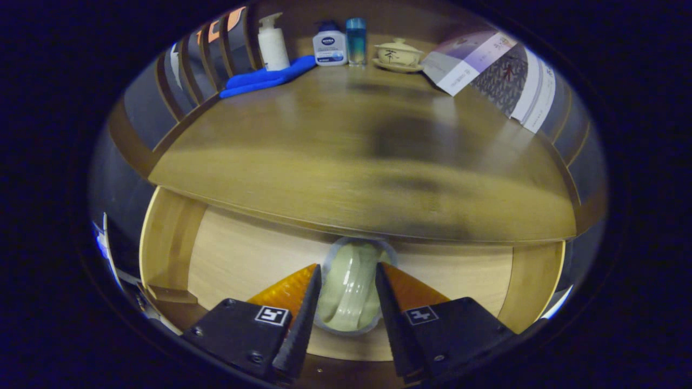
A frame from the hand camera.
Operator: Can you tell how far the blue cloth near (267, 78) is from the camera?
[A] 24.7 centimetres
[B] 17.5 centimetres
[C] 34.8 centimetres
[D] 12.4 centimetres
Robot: B
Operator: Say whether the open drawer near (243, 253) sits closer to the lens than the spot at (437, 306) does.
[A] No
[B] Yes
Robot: A
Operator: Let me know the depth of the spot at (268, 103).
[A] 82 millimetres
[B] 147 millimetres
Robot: B
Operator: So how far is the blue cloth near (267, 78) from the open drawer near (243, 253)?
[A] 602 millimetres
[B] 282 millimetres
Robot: B
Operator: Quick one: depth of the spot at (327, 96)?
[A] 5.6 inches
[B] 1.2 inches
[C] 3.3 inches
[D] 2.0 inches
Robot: A
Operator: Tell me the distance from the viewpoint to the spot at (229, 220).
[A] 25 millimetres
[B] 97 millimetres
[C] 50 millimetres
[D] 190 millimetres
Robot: D
